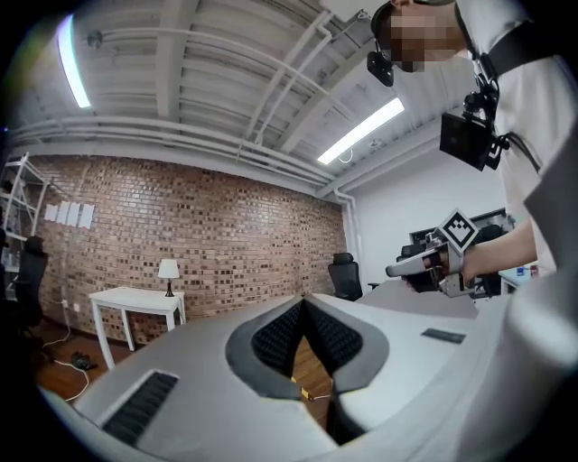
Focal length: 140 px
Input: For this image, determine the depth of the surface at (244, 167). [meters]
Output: 1.94
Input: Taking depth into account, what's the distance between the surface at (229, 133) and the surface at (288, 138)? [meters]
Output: 0.92
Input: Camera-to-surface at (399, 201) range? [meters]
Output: 2.00
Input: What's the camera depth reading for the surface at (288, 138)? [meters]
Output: 1.59
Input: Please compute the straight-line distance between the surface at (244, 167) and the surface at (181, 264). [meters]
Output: 1.60
